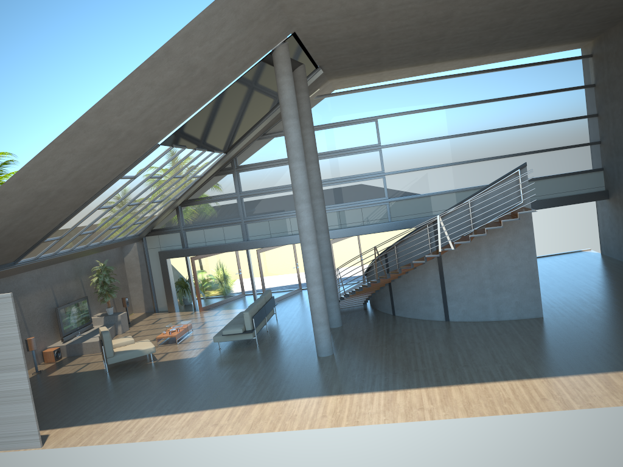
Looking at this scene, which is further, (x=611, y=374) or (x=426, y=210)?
(x=426, y=210)

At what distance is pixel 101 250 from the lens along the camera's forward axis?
1732cm

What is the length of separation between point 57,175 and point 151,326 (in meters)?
8.93

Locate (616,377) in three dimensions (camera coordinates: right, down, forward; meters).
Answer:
(5.00, 2.36, 8.84)

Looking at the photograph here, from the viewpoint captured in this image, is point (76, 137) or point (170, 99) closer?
point (76, 137)

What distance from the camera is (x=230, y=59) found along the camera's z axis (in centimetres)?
1055

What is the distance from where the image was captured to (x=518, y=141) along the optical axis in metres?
17.7

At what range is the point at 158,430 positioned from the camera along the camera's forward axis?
9.39 metres

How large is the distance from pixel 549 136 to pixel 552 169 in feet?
3.56

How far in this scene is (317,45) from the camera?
1292 centimetres

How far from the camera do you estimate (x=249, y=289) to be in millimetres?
21880

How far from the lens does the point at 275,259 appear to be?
1900 centimetres

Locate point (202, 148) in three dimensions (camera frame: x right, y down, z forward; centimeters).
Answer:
(-297, -232, 1466)

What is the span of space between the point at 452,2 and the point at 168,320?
13145 mm

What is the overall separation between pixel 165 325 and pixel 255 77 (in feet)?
30.3

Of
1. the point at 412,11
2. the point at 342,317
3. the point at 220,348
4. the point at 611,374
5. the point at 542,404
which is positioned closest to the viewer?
the point at 542,404

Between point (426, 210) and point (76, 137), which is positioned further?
point (426, 210)

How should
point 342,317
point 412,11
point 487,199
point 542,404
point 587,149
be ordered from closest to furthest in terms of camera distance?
1. point 542,404
2. point 412,11
3. point 487,199
4. point 342,317
5. point 587,149

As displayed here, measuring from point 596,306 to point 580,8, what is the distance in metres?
7.21

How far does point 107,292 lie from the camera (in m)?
17.6

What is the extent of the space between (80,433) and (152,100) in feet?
20.3

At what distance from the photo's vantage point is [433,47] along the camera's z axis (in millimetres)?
14996

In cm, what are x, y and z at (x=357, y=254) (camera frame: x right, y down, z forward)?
(165, 75, 1940)
